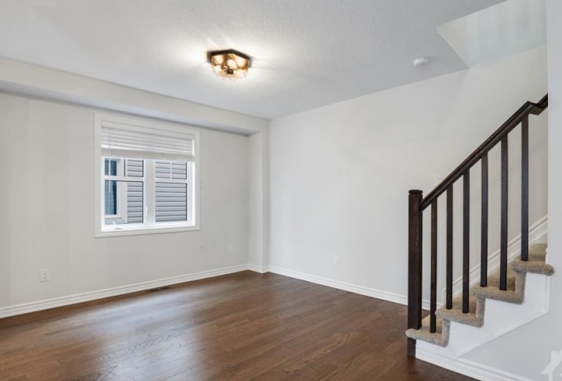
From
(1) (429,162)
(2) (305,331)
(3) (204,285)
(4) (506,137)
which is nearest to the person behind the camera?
(4) (506,137)

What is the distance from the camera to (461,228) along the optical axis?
9.73 feet

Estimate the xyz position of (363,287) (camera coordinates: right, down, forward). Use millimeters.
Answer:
(998, 1178, 3708)

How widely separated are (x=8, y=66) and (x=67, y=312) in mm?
2378

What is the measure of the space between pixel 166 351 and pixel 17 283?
6.52ft

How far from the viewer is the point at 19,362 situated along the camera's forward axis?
7.48ft

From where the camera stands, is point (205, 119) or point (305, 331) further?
point (205, 119)

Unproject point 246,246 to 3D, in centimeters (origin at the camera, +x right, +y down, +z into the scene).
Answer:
(-56, 92, 513)

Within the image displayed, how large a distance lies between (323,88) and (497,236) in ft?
7.56

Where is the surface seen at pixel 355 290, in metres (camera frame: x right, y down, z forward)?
(0.92, 1.23, 3.78)

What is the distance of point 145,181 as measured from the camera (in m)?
4.20

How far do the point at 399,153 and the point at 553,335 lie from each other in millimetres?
2176

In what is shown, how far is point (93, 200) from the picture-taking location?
3715 millimetres

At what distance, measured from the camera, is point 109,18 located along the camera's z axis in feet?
7.39

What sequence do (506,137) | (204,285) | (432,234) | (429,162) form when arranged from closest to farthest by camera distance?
(506,137) → (432,234) → (429,162) → (204,285)

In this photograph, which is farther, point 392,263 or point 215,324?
point 392,263

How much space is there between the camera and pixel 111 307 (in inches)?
133

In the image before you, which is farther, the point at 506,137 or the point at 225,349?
the point at 225,349

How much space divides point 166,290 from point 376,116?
11.0ft

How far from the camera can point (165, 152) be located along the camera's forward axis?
4.32m

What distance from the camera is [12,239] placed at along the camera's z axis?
3.22 meters

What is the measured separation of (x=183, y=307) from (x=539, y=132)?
3.69 metres

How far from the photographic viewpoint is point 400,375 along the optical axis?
199 centimetres
